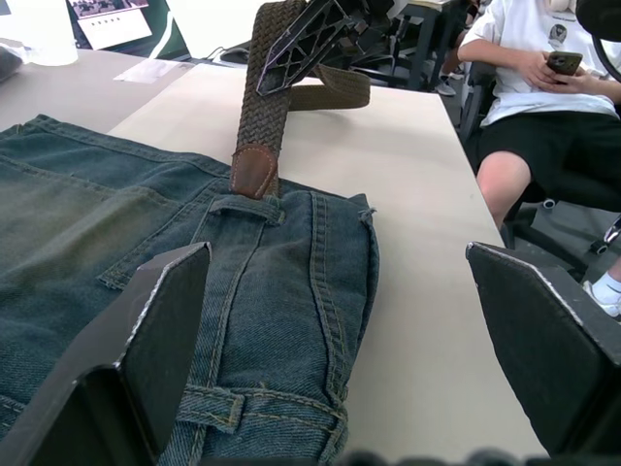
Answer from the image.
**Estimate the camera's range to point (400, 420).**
186 mm

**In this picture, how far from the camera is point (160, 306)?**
70 mm

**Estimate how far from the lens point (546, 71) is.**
1073 mm

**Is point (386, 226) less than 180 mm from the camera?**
no

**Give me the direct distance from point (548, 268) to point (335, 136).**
385 mm

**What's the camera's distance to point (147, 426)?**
63 mm

